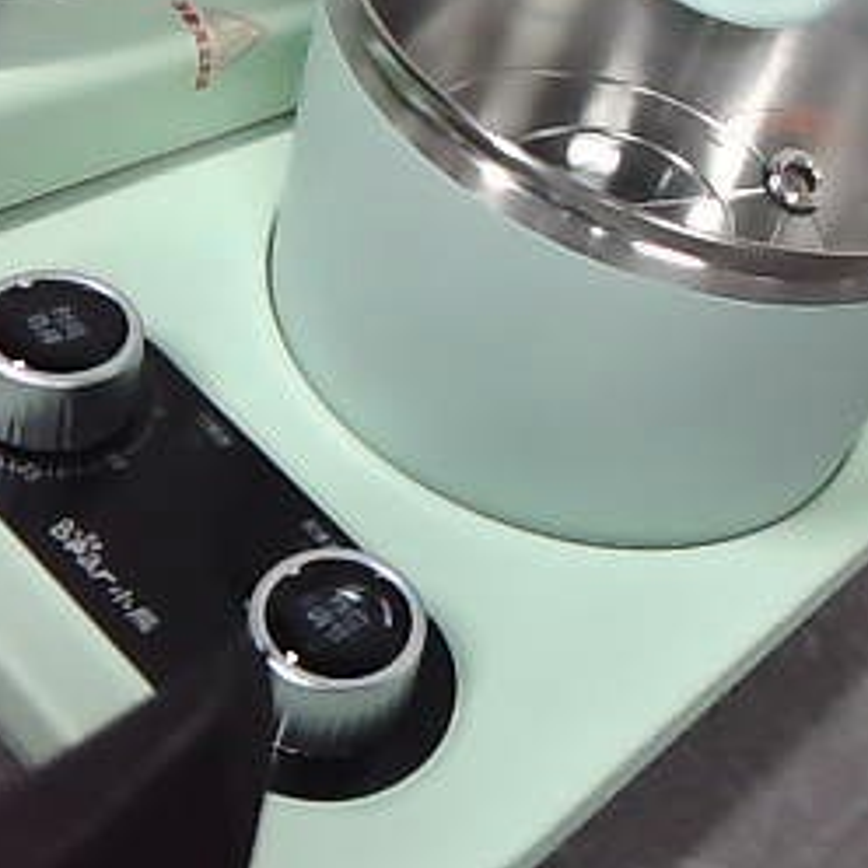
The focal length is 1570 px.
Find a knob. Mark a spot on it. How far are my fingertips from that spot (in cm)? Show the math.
Where the fingertips would meet: pixel (684, 688), depth ≈ 12.3 cm
Knob: pixel (57, 341), depth ≈ 31.3 cm
Forward = object depth − fingertip depth = 31.3 − 12.3 = 19.0 cm
Right of the fingertips ≈ -12.3 cm
Down from the fingertips ≈ -2.3 cm
Straight-line distance = √(forward² + right² + down²) = √(19.0² + (-12.3)² + (-2.3)²) = 22.8 cm
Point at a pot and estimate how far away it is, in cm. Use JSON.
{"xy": [547, 281], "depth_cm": 29.9}
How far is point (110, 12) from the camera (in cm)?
36.4
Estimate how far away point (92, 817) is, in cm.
9.2
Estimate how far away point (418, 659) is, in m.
0.293
